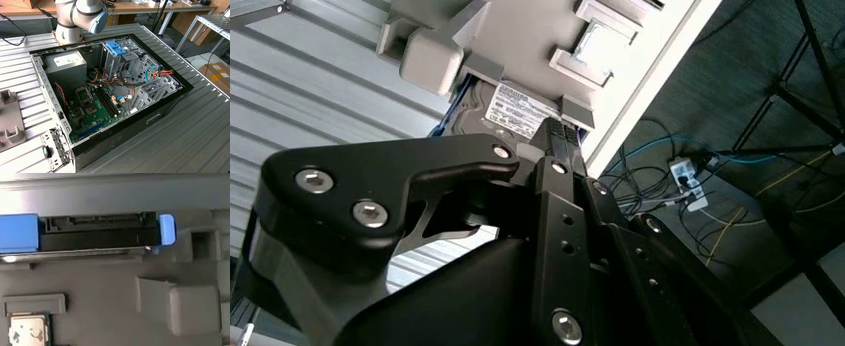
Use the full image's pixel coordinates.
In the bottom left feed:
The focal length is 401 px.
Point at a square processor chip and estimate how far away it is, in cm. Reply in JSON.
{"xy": [29, 334], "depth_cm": 35.4}
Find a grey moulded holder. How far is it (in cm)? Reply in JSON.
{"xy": [97, 312], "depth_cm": 36.7}
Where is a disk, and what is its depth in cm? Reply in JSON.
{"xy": [77, 235], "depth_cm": 22.1}
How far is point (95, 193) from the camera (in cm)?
37.9
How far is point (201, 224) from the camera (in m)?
0.374
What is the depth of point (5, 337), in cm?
36.3
